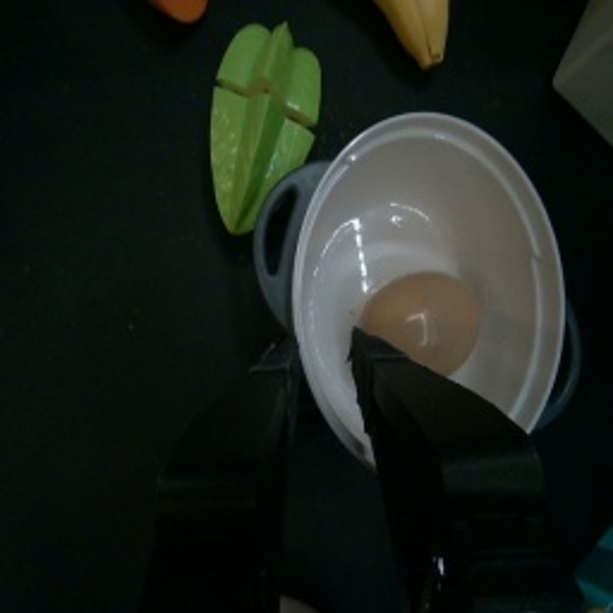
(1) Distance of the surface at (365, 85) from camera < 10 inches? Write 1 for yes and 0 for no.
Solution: 1
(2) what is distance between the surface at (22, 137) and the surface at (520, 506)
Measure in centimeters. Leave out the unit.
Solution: 24.4
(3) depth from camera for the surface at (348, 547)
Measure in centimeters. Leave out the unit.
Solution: 19.5
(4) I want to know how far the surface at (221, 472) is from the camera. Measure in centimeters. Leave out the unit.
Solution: 7.2
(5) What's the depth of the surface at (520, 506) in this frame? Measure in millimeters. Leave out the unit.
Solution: 71
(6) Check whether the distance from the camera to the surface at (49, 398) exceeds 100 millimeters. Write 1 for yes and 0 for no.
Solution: 1
